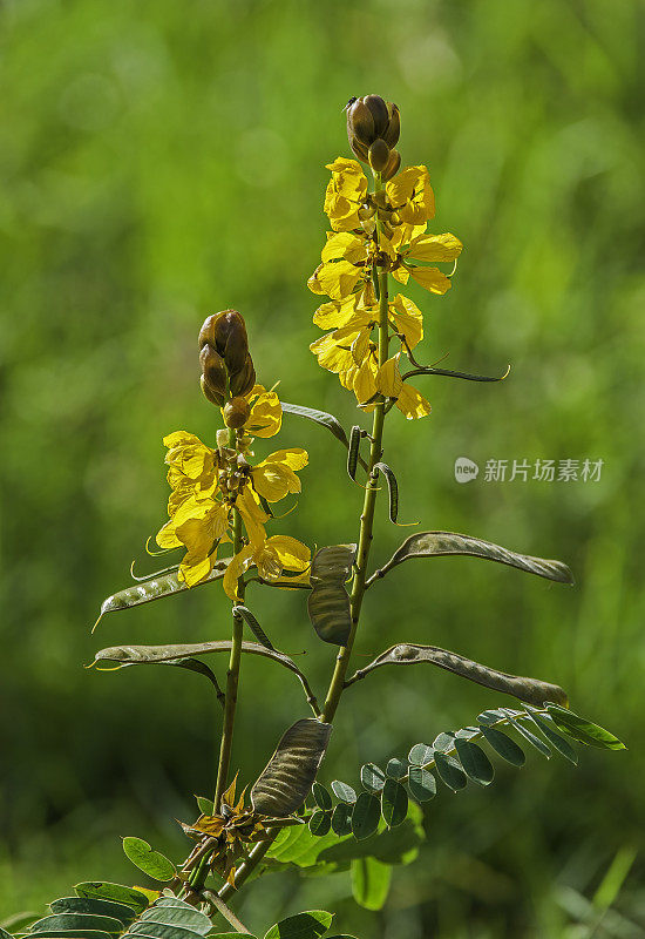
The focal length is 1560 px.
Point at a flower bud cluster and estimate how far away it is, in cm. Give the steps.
Location: (226, 364)
Edges: (221, 312), (235, 426)
Apparent size = sqrt((235 - 221)^2 + (426 - 312)^2) = 115 px
Actual size: about 4.9 cm
Distance from the camera = focal length * actual size / apparent size = 1560 * 4.9 / 115 = 66.5 cm
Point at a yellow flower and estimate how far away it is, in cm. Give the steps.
Location: (345, 194)
Edges: (343, 230), (347, 160)
Apparent size = sqrt((347 - 343)^2 + (230 - 160)^2) = 70 px
Actual size: about 3.1 cm
Distance from the camera = focal length * actual size / apparent size = 1560 * 3.1 / 70 = 69.1 cm
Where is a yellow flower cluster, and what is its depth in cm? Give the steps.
Location: (353, 284)
Edges: (367, 409), (386, 183)
Apparent size = sqrt((386 - 367)^2 + (409 - 183)^2) = 227 px
Actual size: about 10.2 cm
Distance from the camera = focal length * actual size / apparent size = 1560 * 10.2 / 227 = 70.1 cm
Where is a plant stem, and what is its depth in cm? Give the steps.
Location: (367, 498)
Edges: (330, 718), (377, 174)
Apparent size = sqrt((377 - 330)^2 + (718 - 174)^2) = 546 px
Actual size: about 25.2 cm
Distance from the camera = focal length * actual size / apparent size = 1560 * 25.2 / 546 = 72.0 cm
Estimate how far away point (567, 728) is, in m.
0.739
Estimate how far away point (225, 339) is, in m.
0.664
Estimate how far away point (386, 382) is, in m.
0.693
